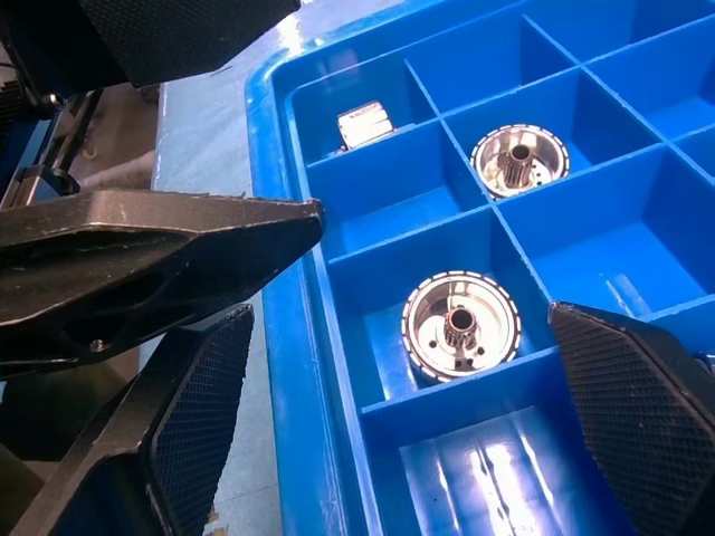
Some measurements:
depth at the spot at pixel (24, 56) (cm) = 8.9
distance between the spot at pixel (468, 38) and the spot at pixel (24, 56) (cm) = 16.4
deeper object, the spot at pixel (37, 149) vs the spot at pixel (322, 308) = spot at pixel (322, 308)
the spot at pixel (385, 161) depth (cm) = 17.6
